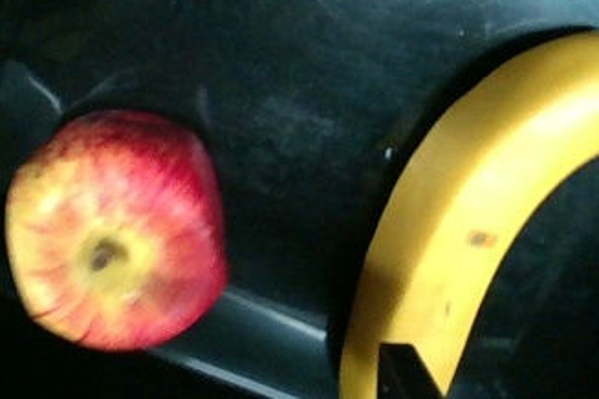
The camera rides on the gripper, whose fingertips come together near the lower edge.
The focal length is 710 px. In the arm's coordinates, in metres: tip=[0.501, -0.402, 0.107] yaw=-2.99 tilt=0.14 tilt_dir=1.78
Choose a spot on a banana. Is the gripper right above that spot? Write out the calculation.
Banana: pixel (500, 198)
Going straight down, the gripper lands at: (175, 295)
Offset right in the picture ≈ 0.104 m
Offset up in the picture ≈ 0.019 m
Picture right, in the arm's axes = (cos(yaw), sin(yaw)) = (cos(-2.99), sin(-2.99)) = (-0.989, -0.151)
Picture up, in the arm's axes = (-sin(yaw), cos(yaw)) = (0.151, -0.989)
Move = offset right * picture right + offset up * picture up = 0.104 * (-0.989, -0.151) + 0.019 * (0.151, -0.989) = (-0.100, -0.034) m
Goal = tip + move = (0.501, -0.402) + (-0.100, -0.034) = (0.401, -0.436) m
Length of the move = sqrt((-0.100)^2 + (-0.034)^2) = 0.106 m
Lined up (within 0.02 m)? 0.106 >= 0.02, so no
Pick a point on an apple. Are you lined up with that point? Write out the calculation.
Apple: pixel (118, 229)
Going straight down, the gripper lands at: (175, 295)
Offset right in the picture ≈ -0.015 m
Offset up in the picture ≈ 0.021 m
Picture right, in the arm's axes = (cos(yaw), sin(yaw)) = (cos(-2.99), sin(-2.99)) = (-0.989, -0.151)
Picture up, in the arm's axes = (-sin(yaw), cos(yaw)) = (0.151, -0.989)
Move = offset right * picture right + offset up * picture up = -0.015 * (-0.989, -0.151) + 0.021 * (0.151, -0.989) = (0.018, -0.019) m
Goal = tip + move = (0.501, -0.402) + (0.018, -0.019) = (0.519, -0.421) m
Length of the move = sqrt(0.018^2 + (-0.019)^2) = 0.026 m
Lined up (within 0.02 m)? 0.026 >= 0.02, so no
